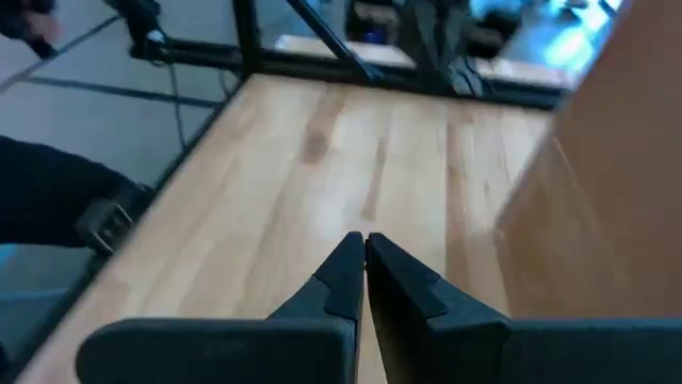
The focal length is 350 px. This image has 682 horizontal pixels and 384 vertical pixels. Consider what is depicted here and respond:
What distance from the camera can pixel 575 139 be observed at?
0.906ft

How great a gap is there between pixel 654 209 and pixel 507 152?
1.123 feet

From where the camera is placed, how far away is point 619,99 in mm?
229

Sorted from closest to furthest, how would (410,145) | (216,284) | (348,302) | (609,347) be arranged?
(609,347)
(348,302)
(216,284)
(410,145)

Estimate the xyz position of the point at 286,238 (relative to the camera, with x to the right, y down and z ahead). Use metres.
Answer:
(-0.064, 0.053, 0.407)

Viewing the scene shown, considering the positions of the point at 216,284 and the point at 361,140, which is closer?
the point at 216,284

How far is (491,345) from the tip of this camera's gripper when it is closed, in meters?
0.07

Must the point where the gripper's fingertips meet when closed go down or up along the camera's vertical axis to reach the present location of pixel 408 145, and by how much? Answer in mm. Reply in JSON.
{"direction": "up", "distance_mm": 90}

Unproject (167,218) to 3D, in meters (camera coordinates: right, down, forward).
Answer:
(-0.213, 0.030, 0.424)

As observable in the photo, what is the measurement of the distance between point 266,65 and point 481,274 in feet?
1.62

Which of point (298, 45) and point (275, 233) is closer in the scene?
point (275, 233)

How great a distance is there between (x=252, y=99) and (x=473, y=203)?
0.40 meters

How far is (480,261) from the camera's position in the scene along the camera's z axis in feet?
1.27

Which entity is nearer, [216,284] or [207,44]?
[216,284]

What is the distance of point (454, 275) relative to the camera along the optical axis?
1.235 feet

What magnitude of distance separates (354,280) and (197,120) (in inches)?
20.57

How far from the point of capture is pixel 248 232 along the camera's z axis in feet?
1.35

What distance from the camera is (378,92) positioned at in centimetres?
62.7

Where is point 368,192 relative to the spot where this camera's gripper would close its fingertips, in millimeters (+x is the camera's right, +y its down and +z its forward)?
(25, -20, 347)

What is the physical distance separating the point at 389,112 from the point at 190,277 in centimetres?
39.4

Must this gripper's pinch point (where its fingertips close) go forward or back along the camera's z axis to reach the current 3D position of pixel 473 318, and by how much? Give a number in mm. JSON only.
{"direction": "back", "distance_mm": 52}

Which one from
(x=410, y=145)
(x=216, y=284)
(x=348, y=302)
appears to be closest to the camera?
(x=348, y=302)

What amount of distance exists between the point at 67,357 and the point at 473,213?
0.45m

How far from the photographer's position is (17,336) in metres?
0.32

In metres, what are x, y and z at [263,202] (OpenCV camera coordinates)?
(-0.099, 0.011, 0.443)

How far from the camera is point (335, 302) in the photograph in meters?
0.06

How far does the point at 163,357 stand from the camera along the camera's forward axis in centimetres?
3.4
